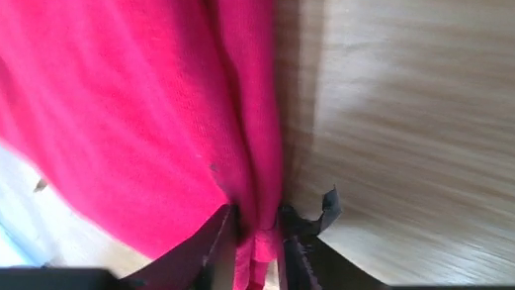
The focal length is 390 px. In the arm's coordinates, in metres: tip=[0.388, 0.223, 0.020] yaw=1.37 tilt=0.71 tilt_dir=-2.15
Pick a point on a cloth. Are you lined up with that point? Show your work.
Cloth: pixel (118, 48)
Going straight down, the gripper lands at: (256, 213)
Offset right in the image ~ -0.058 m
Offset up in the image ~ 0.054 m
Image right, in the arm's axes = (cos(yaw), sin(yaw)) = (cos(1.37), sin(1.37)) = (0.199, 0.980)
Image up, in the arm's axes = (-sin(yaw), cos(yaw)) = (-0.980, 0.199)
Move = offset right * image right + offset up * image up = -0.058 * (0.199, 0.980) + 0.054 * (-0.980, 0.199) = (-0.064, -0.046) m
Target = tip + move = (0.388, 0.223) + (-0.064, -0.046) = (0.324, 0.177) m
Distance to move = sqrt((-0.064)**2 + (-0.046)**2) = 0.079 m
Lined up (within 0.02 m)? 0.079 >= 0.02, so no
